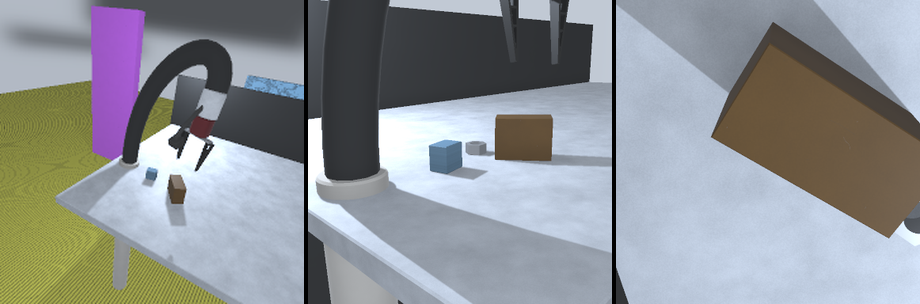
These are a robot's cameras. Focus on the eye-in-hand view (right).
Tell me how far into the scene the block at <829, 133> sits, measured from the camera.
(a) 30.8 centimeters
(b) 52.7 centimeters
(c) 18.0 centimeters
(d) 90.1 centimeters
c
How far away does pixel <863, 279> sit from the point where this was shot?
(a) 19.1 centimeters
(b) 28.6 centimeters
b
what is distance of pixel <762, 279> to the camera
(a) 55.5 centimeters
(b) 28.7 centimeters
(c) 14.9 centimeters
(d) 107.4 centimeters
b
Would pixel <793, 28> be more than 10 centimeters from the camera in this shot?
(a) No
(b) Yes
b
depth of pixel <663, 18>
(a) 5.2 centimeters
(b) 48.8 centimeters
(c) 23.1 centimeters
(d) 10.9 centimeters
c
